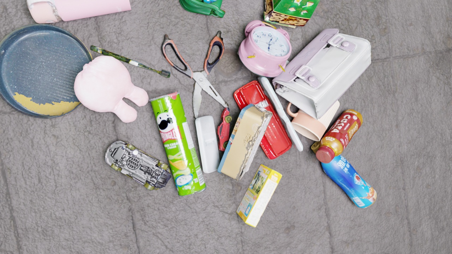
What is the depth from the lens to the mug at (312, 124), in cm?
81.6
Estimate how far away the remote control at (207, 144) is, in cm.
77.9
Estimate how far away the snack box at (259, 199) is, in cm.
79.1
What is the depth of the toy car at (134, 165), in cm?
74.7
